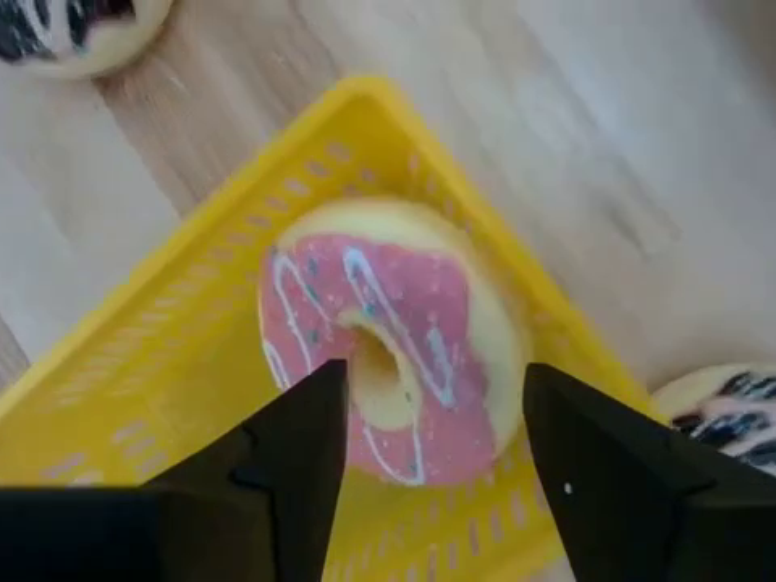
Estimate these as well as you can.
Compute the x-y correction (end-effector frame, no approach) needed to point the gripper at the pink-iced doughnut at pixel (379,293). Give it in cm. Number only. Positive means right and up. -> -1.3, 1.4
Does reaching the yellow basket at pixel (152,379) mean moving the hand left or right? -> left
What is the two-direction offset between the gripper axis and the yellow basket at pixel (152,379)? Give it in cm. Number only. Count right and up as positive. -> -9.4, -3.7
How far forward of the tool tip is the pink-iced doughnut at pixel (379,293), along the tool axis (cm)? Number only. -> 1.4
